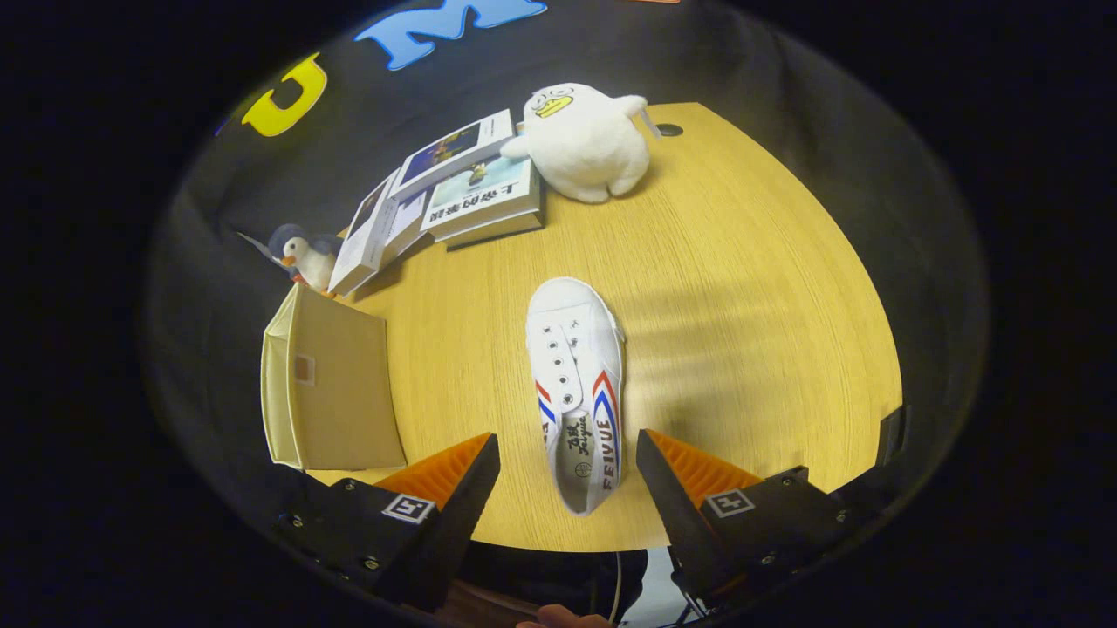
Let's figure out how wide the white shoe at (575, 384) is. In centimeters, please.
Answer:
7.5
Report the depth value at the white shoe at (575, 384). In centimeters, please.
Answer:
24.0
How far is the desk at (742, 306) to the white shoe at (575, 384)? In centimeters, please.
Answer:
19.2
